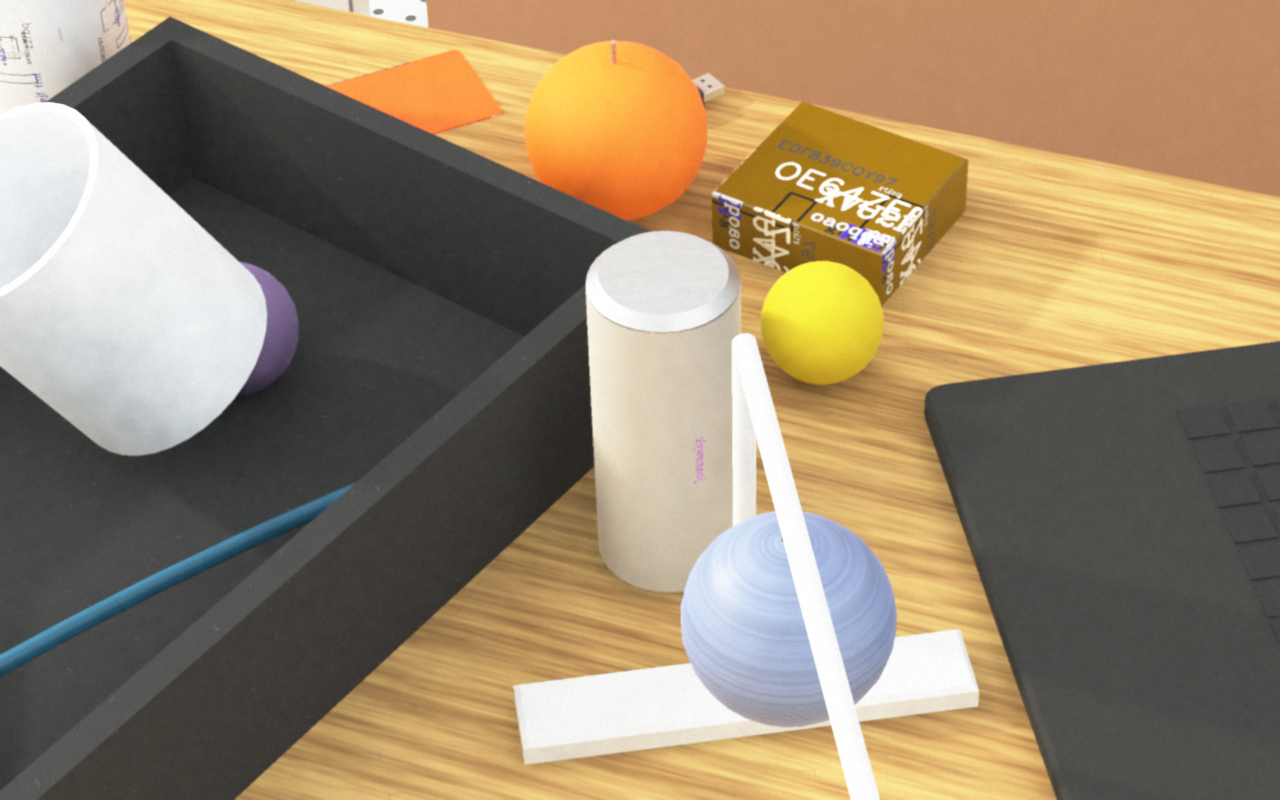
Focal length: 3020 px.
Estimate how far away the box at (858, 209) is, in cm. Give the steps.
Real size ≈ 8.9 cm
Edges: (738, 167), (941, 238)
Apparent size = sqrt((941 - 738)^2 + (238 - 167)^2) = 215 px
Depth = focal length * real size / apparent size = 3020 * 8.9 / 215 = 125.0 cm
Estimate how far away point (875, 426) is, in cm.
116.9
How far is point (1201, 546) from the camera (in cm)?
109.9
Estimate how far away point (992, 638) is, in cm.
108.4
